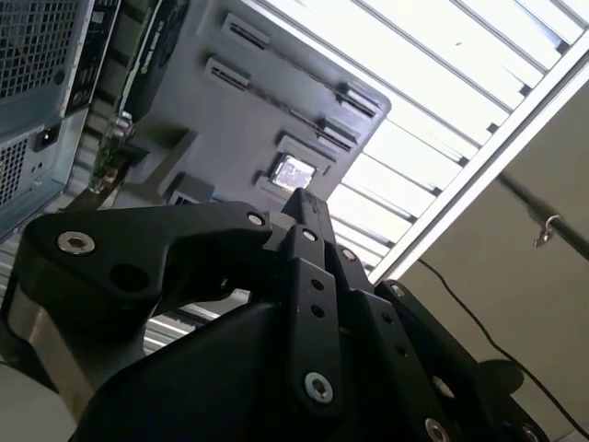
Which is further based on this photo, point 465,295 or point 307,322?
point 465,295

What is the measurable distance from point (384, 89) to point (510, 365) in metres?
1.96

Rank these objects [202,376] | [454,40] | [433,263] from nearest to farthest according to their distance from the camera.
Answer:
[202,376]
[454,40]
[433,263]

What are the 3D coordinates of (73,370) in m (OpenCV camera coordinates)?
(-0.038, 0.026, 0.062)

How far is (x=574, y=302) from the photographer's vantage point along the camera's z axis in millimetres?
1566

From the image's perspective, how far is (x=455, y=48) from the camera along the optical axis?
1.014 feet

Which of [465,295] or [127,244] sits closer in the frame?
[127,244]

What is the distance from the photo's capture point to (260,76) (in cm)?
31.3

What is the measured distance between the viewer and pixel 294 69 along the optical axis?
31.0 centimetres

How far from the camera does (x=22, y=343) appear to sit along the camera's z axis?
73 mm

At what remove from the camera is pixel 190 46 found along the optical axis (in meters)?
0.30

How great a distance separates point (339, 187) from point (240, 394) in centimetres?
32.8

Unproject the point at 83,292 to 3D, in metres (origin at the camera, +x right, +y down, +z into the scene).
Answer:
(-0.037, 0.013, 0.064)

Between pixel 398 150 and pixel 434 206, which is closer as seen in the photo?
pixel 398 150

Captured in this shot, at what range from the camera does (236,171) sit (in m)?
0.36

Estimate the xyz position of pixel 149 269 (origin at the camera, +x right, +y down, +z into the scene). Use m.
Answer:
(-0.029, 0.010, 0.074)

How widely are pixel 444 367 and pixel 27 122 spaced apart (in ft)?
0.93

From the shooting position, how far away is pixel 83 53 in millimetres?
267

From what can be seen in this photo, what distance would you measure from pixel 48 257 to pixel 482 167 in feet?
1.28

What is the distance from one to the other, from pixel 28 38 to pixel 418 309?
246mm

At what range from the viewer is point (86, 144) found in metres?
0.35

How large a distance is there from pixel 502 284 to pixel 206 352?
1.71m

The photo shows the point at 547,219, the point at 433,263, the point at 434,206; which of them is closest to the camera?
the point at 434,206
